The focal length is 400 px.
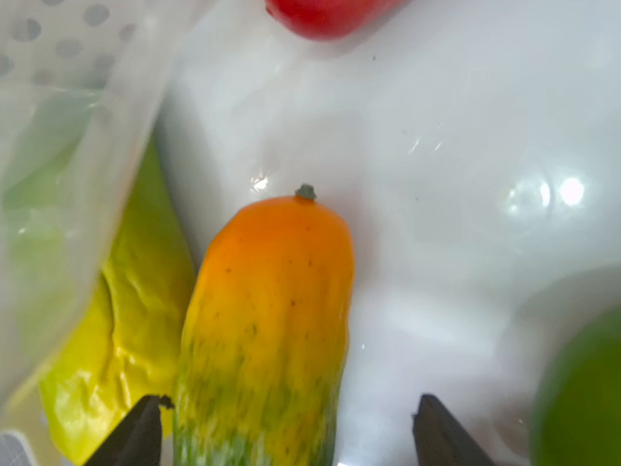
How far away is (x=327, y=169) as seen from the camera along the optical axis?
5.48 inches

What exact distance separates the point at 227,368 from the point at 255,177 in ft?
0.229

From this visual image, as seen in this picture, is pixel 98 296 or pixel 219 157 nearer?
pixel 98 296

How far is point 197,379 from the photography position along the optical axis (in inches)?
4.02

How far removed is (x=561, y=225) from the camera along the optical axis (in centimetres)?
11.9

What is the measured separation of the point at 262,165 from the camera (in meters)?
0.147

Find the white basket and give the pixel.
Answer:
[532, 119]

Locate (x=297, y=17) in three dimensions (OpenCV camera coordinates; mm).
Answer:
(-4, -54, 102)

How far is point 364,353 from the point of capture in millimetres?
143

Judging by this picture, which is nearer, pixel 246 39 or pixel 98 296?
pixel 98 296

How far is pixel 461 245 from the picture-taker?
128mm

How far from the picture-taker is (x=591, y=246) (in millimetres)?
118

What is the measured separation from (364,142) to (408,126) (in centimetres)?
1.5

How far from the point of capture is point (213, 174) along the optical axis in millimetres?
153

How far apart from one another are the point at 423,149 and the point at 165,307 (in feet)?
0.307

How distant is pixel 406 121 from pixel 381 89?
0.50 inches

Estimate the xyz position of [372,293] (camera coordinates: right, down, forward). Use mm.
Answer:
(21, 18, 139)
